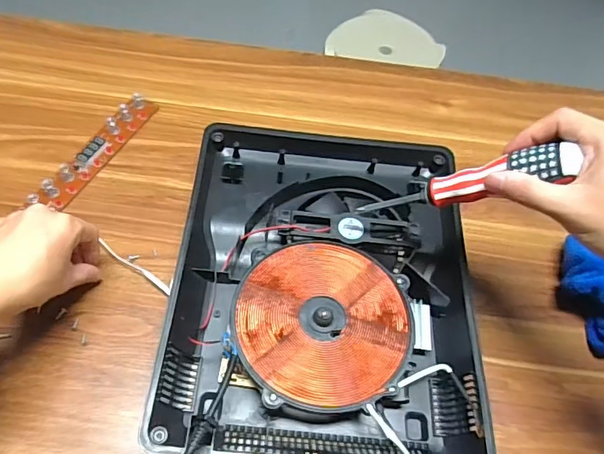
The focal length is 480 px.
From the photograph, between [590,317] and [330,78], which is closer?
[590,317]

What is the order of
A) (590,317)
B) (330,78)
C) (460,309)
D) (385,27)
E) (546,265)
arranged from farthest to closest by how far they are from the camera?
(385,27) → (330,78) → (546,265) → (590,317) → (460,309)

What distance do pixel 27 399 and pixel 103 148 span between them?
290 mm

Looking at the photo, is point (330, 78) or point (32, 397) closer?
point (32, 397)

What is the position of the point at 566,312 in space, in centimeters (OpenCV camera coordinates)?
(27.6, 9.1, 51.5)

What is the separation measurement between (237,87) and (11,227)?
14.32 inches

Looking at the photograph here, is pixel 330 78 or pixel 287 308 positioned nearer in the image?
pixel 287 308

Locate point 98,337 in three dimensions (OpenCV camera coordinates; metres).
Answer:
(-0.195, 0.106, 0.445)

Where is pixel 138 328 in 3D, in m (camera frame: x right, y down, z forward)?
(-0.158, 0.098, 0.451)

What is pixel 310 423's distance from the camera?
1.331ft

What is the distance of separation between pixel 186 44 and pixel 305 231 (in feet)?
1.247

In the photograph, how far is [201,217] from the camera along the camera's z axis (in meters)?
0.483

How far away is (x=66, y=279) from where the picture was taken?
0.404 meters

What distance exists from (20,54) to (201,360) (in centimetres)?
50.3

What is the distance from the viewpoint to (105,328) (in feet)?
1.475

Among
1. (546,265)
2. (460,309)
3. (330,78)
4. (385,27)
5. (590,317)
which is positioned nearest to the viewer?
(460,309)

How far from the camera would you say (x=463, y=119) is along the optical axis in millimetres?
671

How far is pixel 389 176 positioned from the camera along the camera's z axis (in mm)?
549

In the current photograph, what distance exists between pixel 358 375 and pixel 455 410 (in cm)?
9.4

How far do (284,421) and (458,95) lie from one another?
50.5cm

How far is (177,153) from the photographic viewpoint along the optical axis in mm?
578

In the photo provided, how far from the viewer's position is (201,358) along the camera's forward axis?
42.3 cm

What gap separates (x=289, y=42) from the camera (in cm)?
264.8
